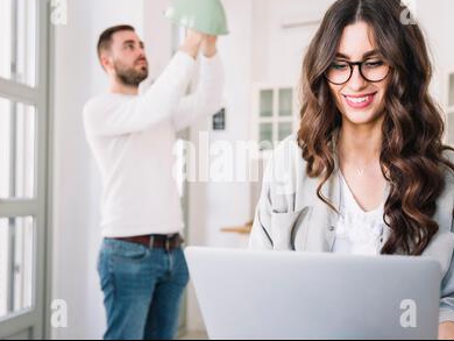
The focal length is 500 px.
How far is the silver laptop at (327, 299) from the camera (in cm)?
50.8
